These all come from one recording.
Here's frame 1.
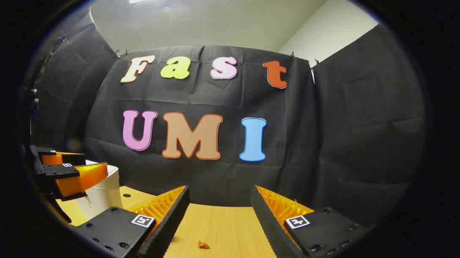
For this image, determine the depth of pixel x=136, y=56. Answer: Around 1.026 m
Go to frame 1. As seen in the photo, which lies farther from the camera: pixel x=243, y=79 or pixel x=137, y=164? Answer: Pixel x=243, y=79
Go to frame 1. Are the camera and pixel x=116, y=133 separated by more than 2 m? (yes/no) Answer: No
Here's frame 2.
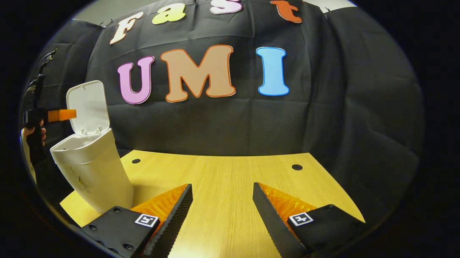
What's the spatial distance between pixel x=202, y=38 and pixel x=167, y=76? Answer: Around 0.297 m
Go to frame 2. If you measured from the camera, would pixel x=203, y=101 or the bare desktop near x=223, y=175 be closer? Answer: The bare desktop near x=223, y=175
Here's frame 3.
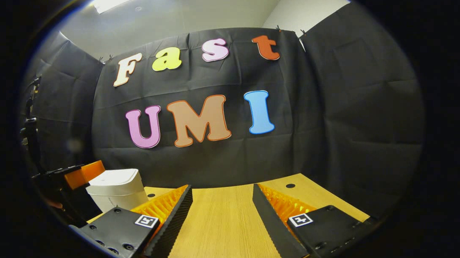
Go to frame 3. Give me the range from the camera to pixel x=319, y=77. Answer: Around 0.846 m
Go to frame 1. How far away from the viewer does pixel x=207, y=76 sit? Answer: Around 0.955 m
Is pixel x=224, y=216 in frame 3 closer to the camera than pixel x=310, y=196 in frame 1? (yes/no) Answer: Yes
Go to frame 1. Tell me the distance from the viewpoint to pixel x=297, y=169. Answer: Around 0.817 m
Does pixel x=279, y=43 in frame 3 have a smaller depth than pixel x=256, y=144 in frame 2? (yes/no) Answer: No
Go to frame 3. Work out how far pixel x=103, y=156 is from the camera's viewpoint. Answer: Around 0.750 m
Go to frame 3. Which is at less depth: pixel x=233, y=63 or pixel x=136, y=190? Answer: Pixel x=136, y=190
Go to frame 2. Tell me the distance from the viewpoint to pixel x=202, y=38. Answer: Around 0.579 m
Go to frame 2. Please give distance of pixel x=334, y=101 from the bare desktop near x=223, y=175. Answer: Around 0.787 m
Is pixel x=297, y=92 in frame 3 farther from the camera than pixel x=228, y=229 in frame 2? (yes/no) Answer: Yes
